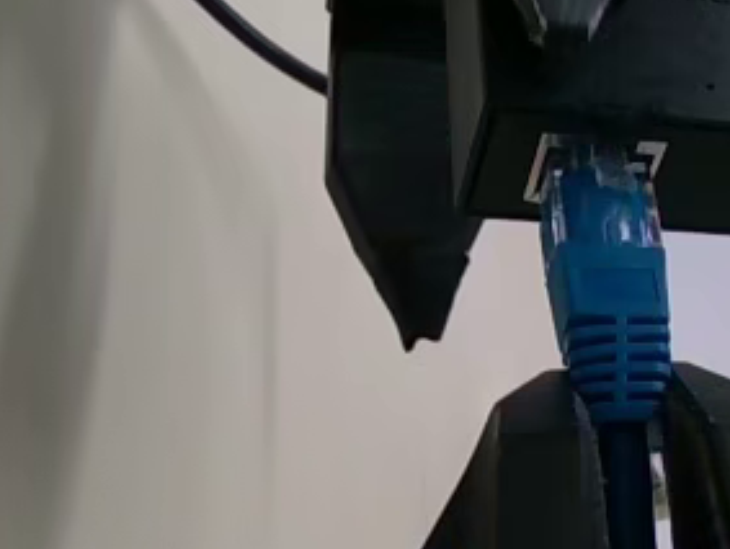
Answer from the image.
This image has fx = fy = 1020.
Q: Find the distance between the spot at (45, 516) and the camera. In centimetres, please. No need to be exact. Number only.
A: 18
Q: The spot at (88, 434) is how far from the camera, in centimetres? No need to be exact. Number only.
A: 20
Q: Which is the far one, the spot at (713, 189) or the spot at (63, 359)?
A: spot at (63, 359)
Q: What's the depth of the spot at (579, 380) in this frame, in centimetres? No need to be exact. Number only.
A: 9
Q: the depth at the spot at (635, 308), in centimetres? No need to be exact. Number only.
A: 9
Q: Looking at this photo, what's the depth of the spot at (537, 37), in centimetres? No need to be exact. Number only.
A: 10
